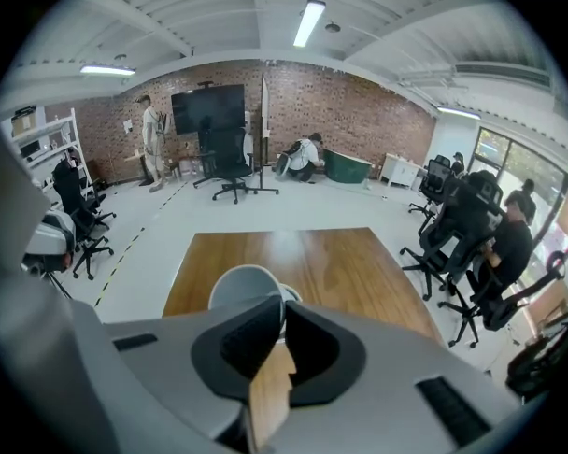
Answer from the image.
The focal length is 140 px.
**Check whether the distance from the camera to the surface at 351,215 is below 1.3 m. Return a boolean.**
False

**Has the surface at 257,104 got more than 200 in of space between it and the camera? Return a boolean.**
False

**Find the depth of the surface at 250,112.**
About 2378 mm

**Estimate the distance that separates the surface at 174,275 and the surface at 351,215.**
About 2238 mm

